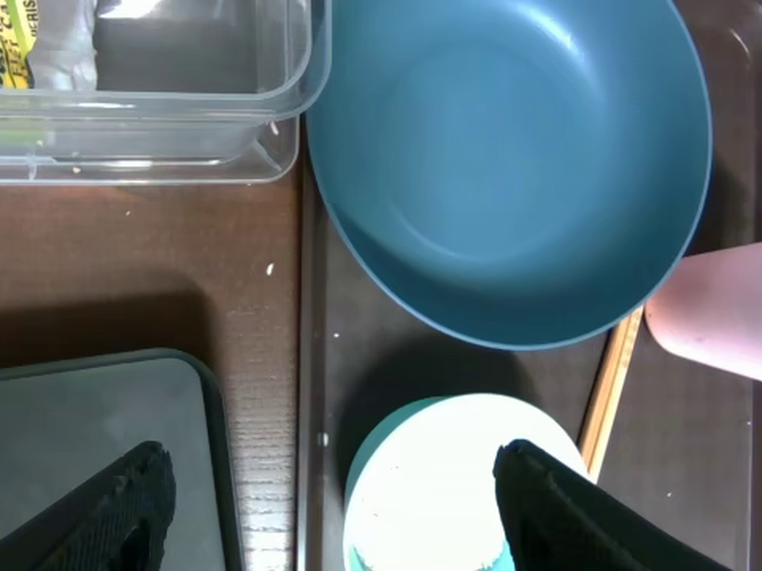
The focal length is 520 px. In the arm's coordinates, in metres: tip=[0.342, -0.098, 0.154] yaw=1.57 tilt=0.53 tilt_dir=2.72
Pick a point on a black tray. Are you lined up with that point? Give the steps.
Black tray: at (699, 459)
Spot straight below the gripper: (250, 362)
Error right in the picture ≈ 0.272 m
Error up in the picture ≈ -0.064 m
Picture right, in the arm's axes = (cos(yaw), sin(yaw)) = (cos(1.57), sin(1.57)) = (0.001, 1.000)
Picture up, in the arm's axes = (-sin(yaw), cos(yaw)) = (-1.000, 0.001)
Move = error right * picture right + error up * picture up = 0.272 * (0.001, 1.000) + (-0.064) * (-1.000, 0.001) = (0.064, 0.272) m
Goal = tip + move = (0.342, -0.098) + (0.064, 0.272) = (0.406, 0.174) m
Length of the move = sqrt(0.064^2 + 0.272^2) = 0.279 m
Lined up (within 0.02 m)? 0.279 >= 0.02, so no
